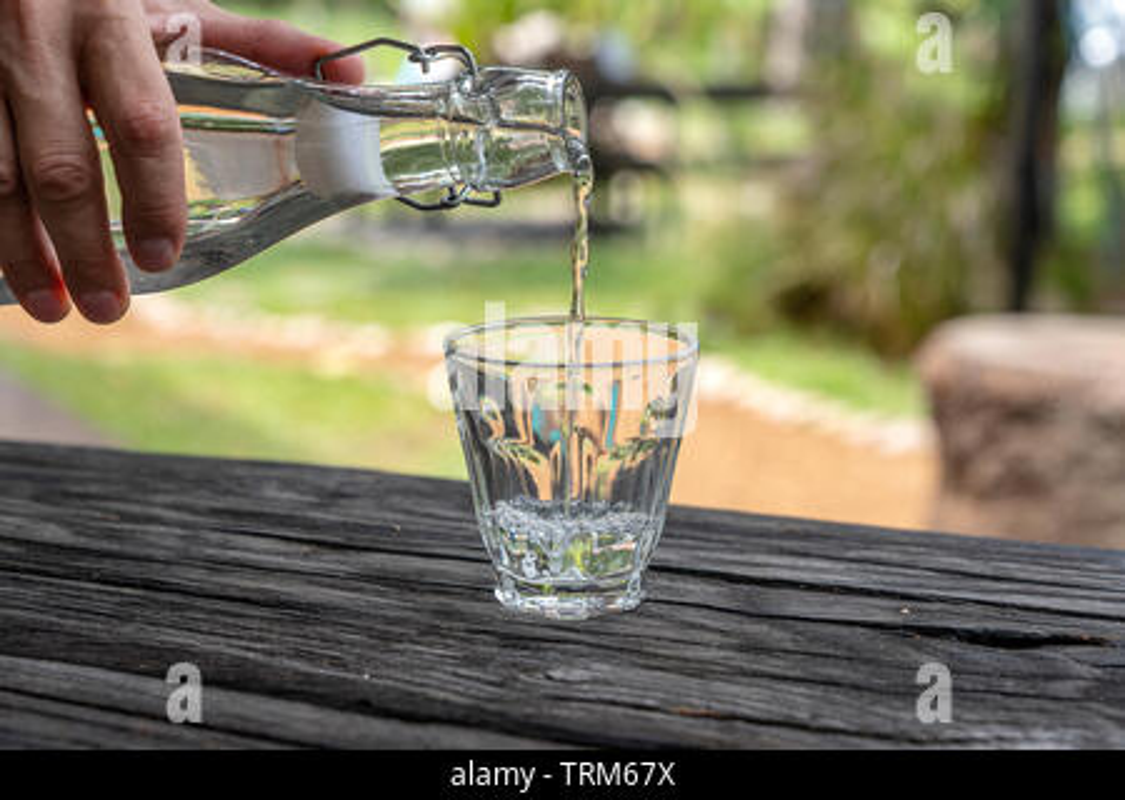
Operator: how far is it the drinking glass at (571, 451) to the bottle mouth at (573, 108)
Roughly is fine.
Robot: Approximately 5 inches.
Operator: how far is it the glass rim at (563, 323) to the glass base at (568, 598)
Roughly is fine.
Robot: Approximately 4 inches.
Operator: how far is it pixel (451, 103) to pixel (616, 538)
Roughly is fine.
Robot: Approximately 7 inches.
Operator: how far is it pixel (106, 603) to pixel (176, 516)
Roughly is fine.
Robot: Approximately 4 inches.
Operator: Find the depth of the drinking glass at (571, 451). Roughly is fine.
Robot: Approximately 25 inches.
